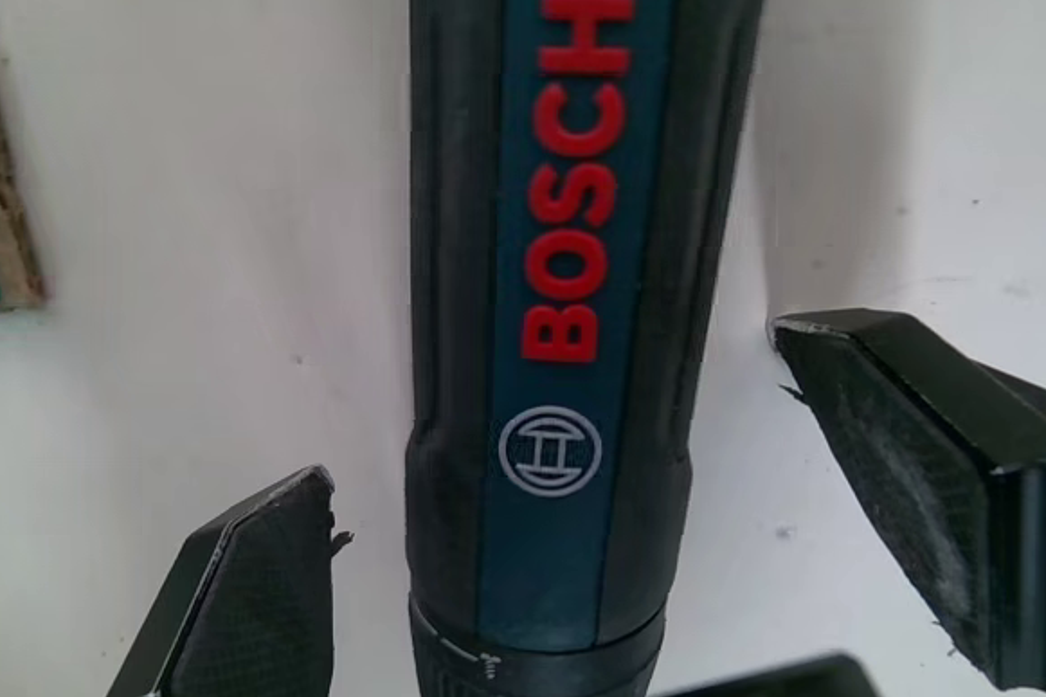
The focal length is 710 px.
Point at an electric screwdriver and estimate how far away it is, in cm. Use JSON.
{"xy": [589, 299], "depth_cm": 7.0}
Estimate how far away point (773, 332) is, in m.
0.103
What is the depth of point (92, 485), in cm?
13.1
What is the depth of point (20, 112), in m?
0.102
